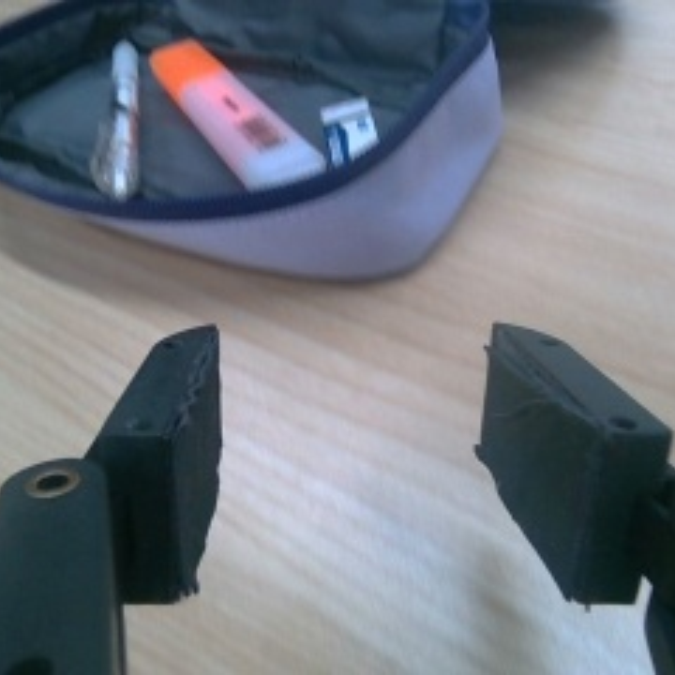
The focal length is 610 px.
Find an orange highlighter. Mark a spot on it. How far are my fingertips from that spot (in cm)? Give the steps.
Where the fingertips would meet: pixel (351, 372), depth ≈ 11.2 cm
Orange highlighter: pixel (237, 111), depth ≈ 21.8 cm
Ahead = object depth - fingertip depth = 21.8 - 11.2 = 10.6 cm
Right of the fingertips ≈ -3.2 cm
Down from the fingertips ≈ -8.7 cm
Total distance = √(ahead² + right² + down²) = √(10.6² + (-3.2)² + (-8.7)²) = 14.1 cm
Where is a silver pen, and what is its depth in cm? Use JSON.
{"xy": [122, 116], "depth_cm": 24.0}
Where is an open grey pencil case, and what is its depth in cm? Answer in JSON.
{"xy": [327, 209], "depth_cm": 15.9}
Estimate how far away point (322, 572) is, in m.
0.13
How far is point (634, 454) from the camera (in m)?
0.07
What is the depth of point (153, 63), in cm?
26.2
